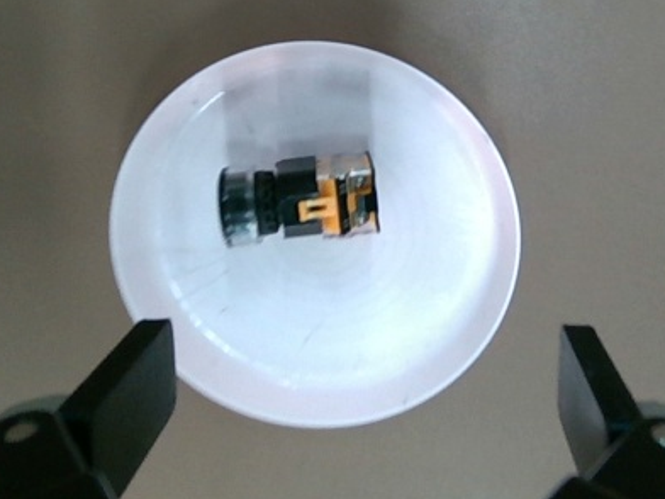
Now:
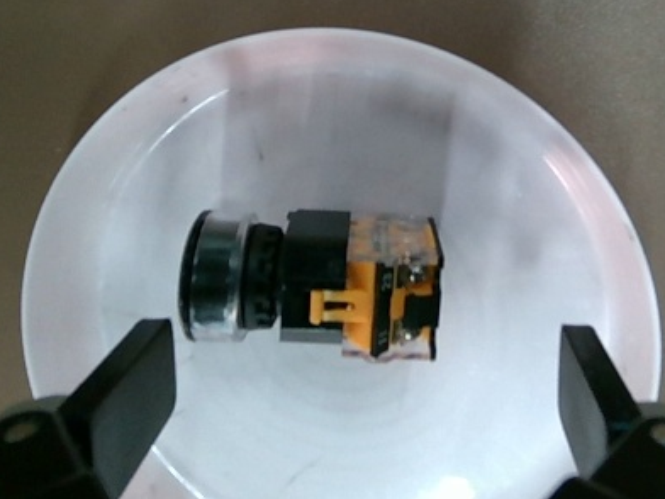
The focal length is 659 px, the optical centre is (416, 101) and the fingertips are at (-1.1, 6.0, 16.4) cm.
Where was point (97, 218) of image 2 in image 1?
[152, 187]
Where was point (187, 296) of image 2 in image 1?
[224, 218]
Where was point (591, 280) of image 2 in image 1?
[471, 172]
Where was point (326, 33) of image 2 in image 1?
[280, 46]
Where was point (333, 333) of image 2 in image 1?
[316, 226]
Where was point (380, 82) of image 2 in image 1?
[320, 70]
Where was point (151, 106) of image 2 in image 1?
[174, 110]
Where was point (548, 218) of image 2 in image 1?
[438, 138]
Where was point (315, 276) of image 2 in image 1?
[299, 194]
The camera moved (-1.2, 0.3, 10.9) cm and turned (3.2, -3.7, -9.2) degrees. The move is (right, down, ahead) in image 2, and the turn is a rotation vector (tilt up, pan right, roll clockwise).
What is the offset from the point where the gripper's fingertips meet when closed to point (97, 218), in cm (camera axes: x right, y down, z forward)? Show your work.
Same point in image 1: (152, 187)
Lens distortion: small
Corrected for the turn = (152, 187) rotated by (-3.2, 3.7, 9.2) degrees = (185, 183)
Shift in x = 185 - 97 = 88 px
Pixels from centre = 185 - 416 = -231 px
Depth = (focal length * move right - pixels from centre * move ahead) / shift = (659 * (-1.2) - (-231) * 10.9) / 88 = (-790.8 - (-2517.9)) / 88 = 1727.1 / 88 = 19.6 cm
Right of the camera = (x - centre x) * depth / focal length = (97 - 416) * 19.6 / 659 = -9.5 cm
Down from the camera = (y - centre y) * depth / focal length = (218 - 101) * 19.6 / 659 = 3.5 cm
Offset = (right, down, depth) - fingertips = (-9.5, 3.5, 19.6) - (-1.1, 6.0, 16.4) = (-8.4, -2.5, 3.2) cm
Is that point where the fingertips would close? no
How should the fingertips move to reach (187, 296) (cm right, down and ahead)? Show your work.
Same point in image 1: (224, 218)
Lens distortion: small
Corrected for the turn = (224, 218) rotated by (-3.2, 3.7, 9.2) degrees = (249, 225)
Shift in y = 225 - 296 = -71 px
Pixels from centre = 225 - 101 = 124 px
Depth = (focal length * move down - pixels from centre * move ahead) / shift = (659 * 0.3 - 124 * 10.9) / (-71) = (197.7 - 1351.6) / (-71) = -1153.9 / (-71) = 16.3 cm
Right of the camera = (x - centre x) * depth / focal length = (187 - 416) * 16.3 / 659 = -5.7 cm
Down from the camera = (y - centre y) * depth / focal length = (296 - 101) * 16.3 / 659 = 4.8 cm
Offset = (right, down, depth) - fingertips = (-5.7, 4.8, 16.3) - (-1.1, 6.0, 16.4) = (-4.6, -1.2, -0.1) cm
Is that point where the fingertips would close? maybe
